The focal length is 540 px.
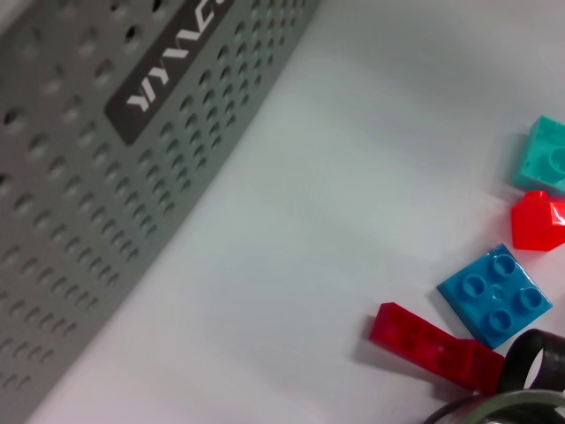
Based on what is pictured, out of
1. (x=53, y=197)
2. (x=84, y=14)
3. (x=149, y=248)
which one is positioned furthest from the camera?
(x=149, y=248)

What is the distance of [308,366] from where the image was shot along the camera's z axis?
21.0cm

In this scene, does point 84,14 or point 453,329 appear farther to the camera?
point 453,329

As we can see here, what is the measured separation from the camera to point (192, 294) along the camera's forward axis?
218mm

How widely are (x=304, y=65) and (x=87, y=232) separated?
14.8cm

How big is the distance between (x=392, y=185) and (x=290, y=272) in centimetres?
6.0

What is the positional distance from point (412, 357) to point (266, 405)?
58 mm

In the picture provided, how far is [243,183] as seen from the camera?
235mm

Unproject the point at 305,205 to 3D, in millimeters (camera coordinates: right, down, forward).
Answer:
(12, -4, 233)

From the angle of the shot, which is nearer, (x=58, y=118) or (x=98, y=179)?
(x=58, y=118)

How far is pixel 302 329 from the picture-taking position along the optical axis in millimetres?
215

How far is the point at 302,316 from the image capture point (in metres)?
0.217

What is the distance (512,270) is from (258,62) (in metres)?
0.129

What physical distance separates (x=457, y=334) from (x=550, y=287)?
0.045 metres

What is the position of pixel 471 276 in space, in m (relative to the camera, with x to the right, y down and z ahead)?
(0.077, 0.024, 0.213)

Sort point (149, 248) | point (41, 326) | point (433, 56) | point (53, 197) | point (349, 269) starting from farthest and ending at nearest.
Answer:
point (433, 56) → point (349, 269) → point (149, 248) → point (41, 326) → point (53, 197)

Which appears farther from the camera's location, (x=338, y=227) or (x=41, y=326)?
(x=338, y=227)

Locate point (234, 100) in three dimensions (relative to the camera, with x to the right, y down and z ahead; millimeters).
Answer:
(-15, -42, 195)

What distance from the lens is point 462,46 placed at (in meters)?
0.262

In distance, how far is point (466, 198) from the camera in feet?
0.774

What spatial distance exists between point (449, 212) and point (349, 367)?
8.0 cm

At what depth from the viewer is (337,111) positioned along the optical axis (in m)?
0.249

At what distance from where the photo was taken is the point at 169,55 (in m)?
0.135
